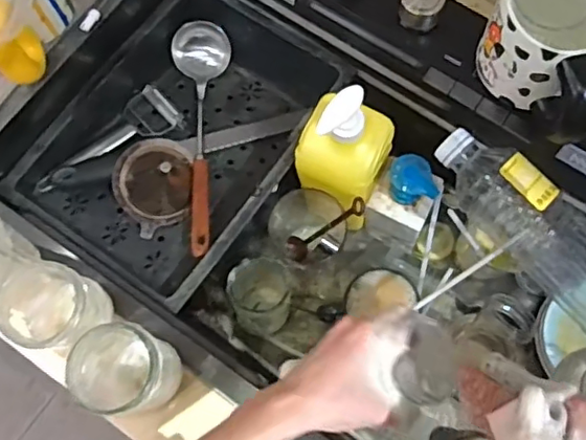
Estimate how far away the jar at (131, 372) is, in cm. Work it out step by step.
Endpoints: (65, 366), (182, 367)
Physical size ≈ 9.4 cm
Size in the image = √((182 − 65)² + (367 − 366)²) = 117 px
Focal length ≈ 610 px
Depth = focal length × physical size ÷ size in the image = 610 × 9.4 ÷ 117 = 49.0 cm
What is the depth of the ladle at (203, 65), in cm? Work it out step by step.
Endpoints: (199, 20), (199, 258)
Physical size ≈ 27.8 cm
Size in the image = 258 − 20 = 238 px
Depth = focal length × physical size ÷ size in the image = 610 × 27.8 ÷ 238 = 71.3 cm
